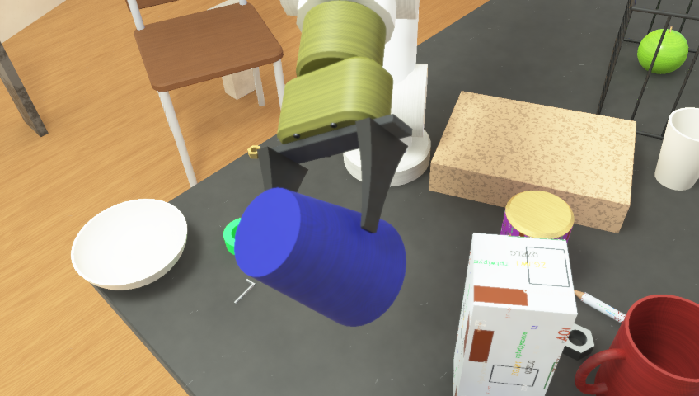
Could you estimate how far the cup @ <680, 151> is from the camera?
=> Around 0.768 metres
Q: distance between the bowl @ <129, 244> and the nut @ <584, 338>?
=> Around 0.578 metres
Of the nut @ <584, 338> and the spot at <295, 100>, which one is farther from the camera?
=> The nut @ <584, 338>
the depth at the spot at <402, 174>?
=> Around 0.829 metres
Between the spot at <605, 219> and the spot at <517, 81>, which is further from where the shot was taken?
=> The spot at <517, 81>
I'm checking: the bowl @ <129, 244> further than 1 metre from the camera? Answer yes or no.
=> No
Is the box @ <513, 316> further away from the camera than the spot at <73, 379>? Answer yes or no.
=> No
